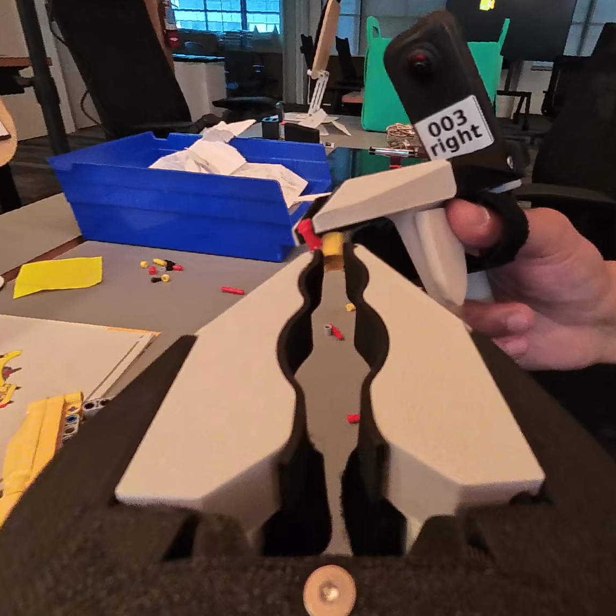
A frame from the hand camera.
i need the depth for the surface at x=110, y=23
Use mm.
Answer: 1302mm.
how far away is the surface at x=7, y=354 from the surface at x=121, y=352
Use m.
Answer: 0.087m.
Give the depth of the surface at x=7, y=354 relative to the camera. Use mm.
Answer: 368mm.
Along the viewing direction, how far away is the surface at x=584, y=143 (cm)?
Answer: 109.3cm.
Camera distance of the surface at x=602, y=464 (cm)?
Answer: 6.6cm.
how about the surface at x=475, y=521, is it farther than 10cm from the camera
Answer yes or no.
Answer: No.
